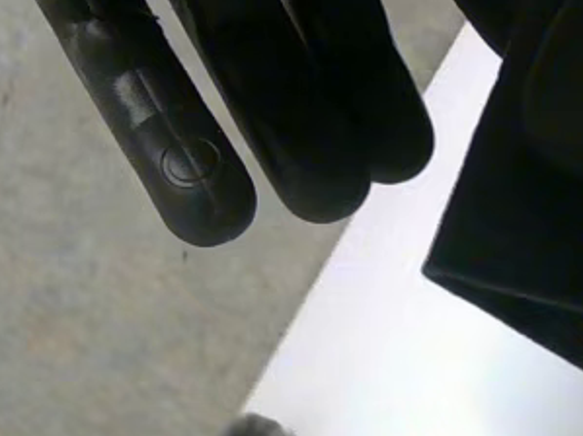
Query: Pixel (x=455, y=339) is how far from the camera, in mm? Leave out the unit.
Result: 365
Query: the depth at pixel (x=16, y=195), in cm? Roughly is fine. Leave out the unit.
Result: 57
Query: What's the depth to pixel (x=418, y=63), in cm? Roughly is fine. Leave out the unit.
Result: 63
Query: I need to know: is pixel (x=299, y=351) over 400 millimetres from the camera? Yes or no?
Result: Yes
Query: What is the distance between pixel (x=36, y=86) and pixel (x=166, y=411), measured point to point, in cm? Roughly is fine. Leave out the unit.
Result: 26
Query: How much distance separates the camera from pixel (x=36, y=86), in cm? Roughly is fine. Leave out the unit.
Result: 57
